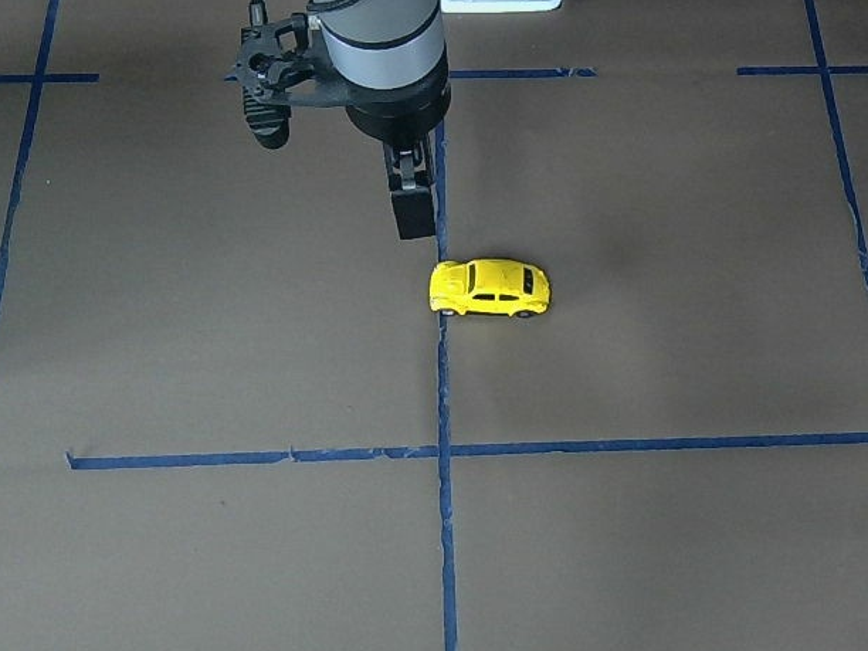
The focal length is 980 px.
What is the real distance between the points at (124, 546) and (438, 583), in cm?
25.5
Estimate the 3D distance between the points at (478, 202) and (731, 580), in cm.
41.1
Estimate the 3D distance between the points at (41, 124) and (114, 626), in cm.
49.5
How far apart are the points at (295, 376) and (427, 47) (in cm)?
36.1
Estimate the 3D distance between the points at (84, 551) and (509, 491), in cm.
34.5
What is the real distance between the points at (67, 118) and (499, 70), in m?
0.430
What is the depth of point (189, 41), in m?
1.007
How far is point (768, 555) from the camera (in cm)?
81.1
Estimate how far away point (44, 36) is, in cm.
99.2
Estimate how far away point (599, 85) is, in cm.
99.8
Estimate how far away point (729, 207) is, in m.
0.946
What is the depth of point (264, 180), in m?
0.933
